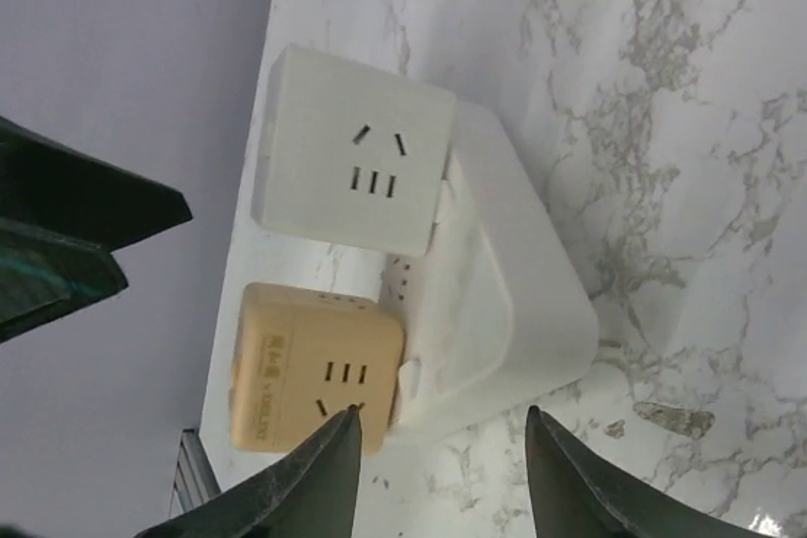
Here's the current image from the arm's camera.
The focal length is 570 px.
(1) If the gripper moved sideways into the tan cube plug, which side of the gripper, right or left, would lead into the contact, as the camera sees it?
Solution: Left.
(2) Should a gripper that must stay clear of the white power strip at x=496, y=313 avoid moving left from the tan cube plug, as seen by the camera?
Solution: No.
